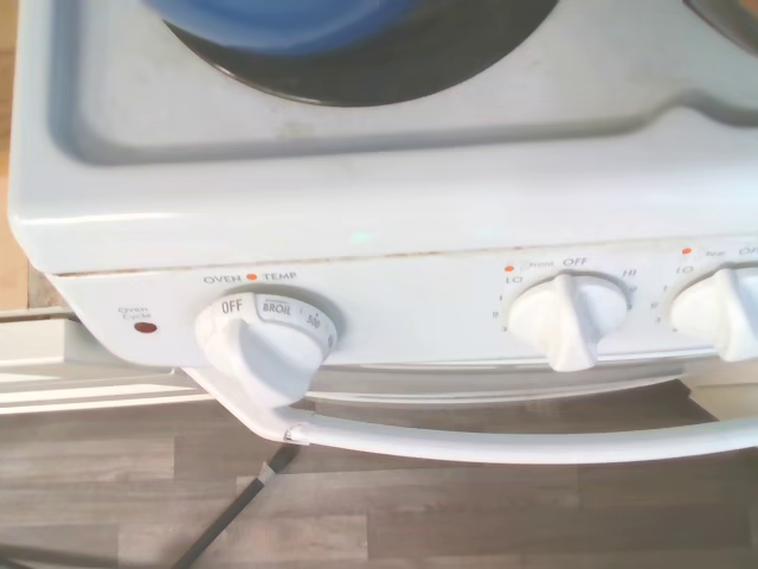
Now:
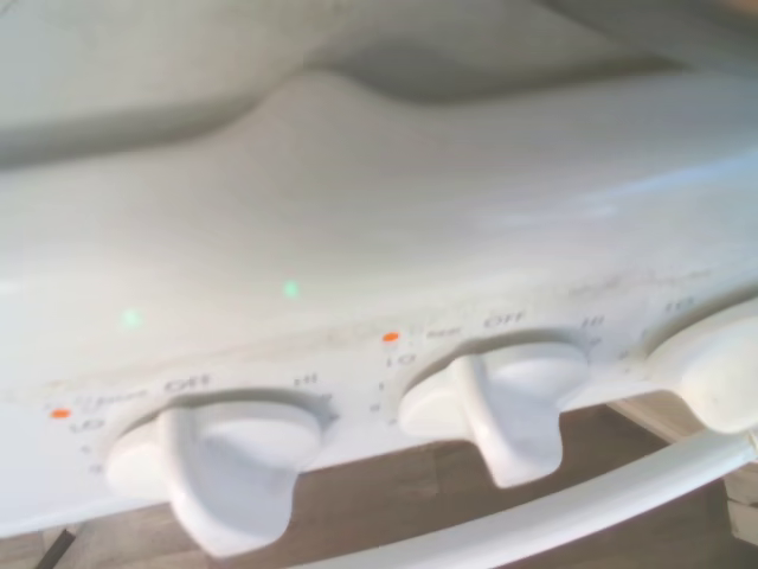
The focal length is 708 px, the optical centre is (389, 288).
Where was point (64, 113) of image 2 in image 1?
[551, 118]
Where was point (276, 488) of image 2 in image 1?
[594, 340]
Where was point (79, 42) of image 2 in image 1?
[562, 85]
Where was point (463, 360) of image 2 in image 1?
[723, 272]
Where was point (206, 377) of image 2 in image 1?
[584, 259]
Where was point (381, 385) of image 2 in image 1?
[665, 287]
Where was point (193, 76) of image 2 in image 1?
[613, 104]
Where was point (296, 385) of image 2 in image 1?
[623, 276]
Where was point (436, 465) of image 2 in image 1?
[578, 479]
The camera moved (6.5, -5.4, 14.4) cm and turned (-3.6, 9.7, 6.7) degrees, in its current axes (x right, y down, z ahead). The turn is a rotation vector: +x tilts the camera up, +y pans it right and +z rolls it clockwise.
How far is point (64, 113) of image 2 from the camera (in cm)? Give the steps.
Same point in image 1: (551, 118)
Lens distortion: small
Without the rotation = (551, 118) rotated by (3.6, -9.7, -6.7) degrees = (407, 64)
Disparity in x = 407 − 64 = 343 px
Pixels from centre = 407 − 389 = 18 px
Depth = (focal length × move right − pixels from centre × move ahead) ÷ disparity = (708 × 6.5 − 18 × 14.4) ÷ 343 = (4602 − 259.2) ÷ 343 = 4342.8 ÷ 343 = 12.7 cm
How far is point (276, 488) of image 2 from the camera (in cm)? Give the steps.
Same point in image 1: (594, 340)
Lens distortion: small
Without the rotation = (594, 340) rotated by (3.6, -9.7, -6.7) degrees = (471, 278)
Disparity in y = 278 − 488 = -210 px
Pixels from centre = 278 − 288 = -10 px
Depth = (focal length × move down − pixels from centre × move ahead) ÷ disparity = (708 × (-5.4) − (-10) × 14.4) ÷ (-210) = (-3823.2 − (-144)) ÷ (-210) = -3679.2 ÷ (-210) = 17.5 cm
